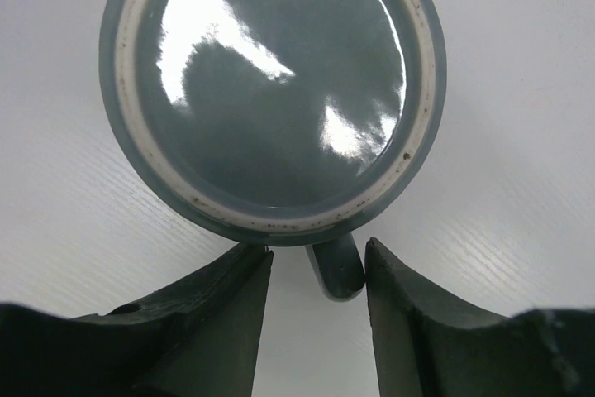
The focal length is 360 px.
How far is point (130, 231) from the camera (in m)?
0.19
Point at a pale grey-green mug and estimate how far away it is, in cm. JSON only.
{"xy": [273, 97], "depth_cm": 10.5}
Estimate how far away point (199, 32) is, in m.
0.10
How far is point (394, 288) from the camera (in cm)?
9.0
